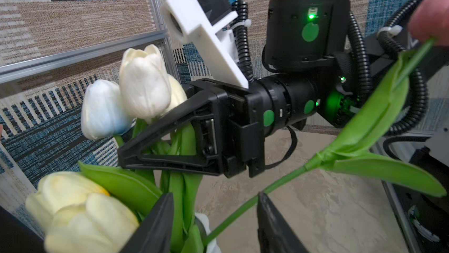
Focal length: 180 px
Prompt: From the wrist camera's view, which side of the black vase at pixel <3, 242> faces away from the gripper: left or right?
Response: Left

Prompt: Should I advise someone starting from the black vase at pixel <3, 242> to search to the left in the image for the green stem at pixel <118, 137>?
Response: No

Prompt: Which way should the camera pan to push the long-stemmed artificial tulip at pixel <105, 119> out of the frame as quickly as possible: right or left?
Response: Right

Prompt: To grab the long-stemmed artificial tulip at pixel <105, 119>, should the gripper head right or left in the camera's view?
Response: Left

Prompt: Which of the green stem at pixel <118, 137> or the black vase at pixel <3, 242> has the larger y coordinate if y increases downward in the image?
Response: The black vase

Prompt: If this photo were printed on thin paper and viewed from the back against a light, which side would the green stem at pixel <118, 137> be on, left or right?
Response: Right

